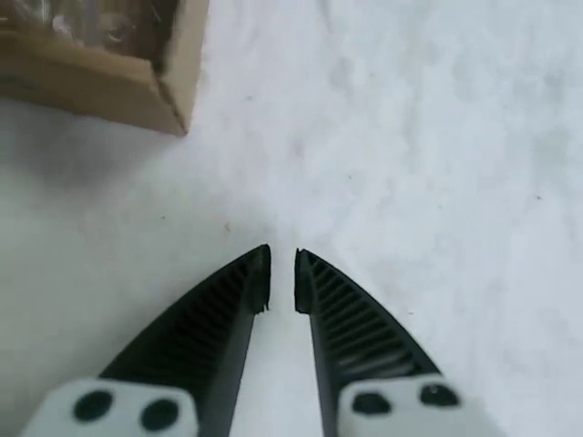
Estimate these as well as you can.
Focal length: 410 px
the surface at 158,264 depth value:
0.14 meters.
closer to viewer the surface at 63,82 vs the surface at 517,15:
The surface at 63,82.
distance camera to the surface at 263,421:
0.14 meters.
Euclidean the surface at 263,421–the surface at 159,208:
0.08 meters.
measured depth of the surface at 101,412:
0.07 meters.
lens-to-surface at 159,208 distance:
0.14 meters.
